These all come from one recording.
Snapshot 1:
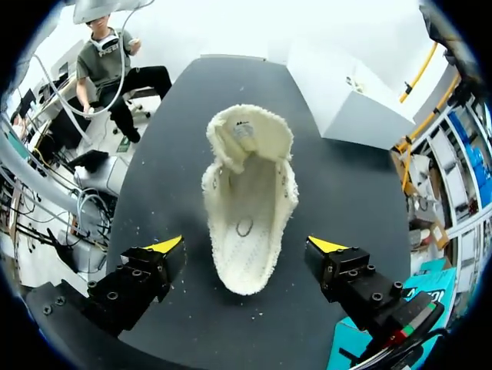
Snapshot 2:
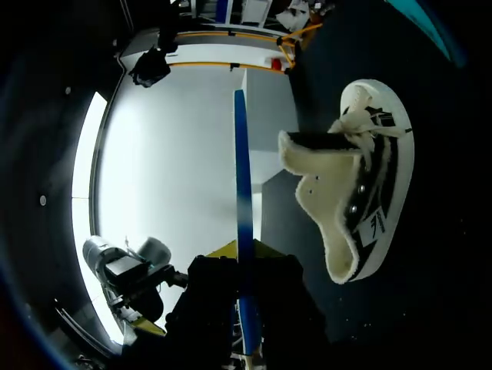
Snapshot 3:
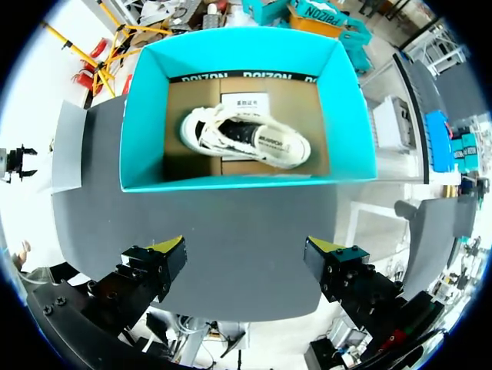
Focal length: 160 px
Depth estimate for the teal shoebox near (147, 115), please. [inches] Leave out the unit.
10.2

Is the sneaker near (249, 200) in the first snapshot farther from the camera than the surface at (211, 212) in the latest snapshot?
no

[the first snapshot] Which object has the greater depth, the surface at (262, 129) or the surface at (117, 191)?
surface at (117, 191)

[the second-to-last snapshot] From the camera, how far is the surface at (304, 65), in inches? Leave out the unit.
13.0

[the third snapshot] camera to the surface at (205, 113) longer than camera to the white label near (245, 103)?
no

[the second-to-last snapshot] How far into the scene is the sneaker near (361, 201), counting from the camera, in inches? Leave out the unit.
4.5

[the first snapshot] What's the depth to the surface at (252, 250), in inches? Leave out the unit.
8.3

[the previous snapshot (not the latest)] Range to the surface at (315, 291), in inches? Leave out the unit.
10.4

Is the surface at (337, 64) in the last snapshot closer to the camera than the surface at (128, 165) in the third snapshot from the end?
yes

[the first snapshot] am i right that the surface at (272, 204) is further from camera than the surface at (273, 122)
yes

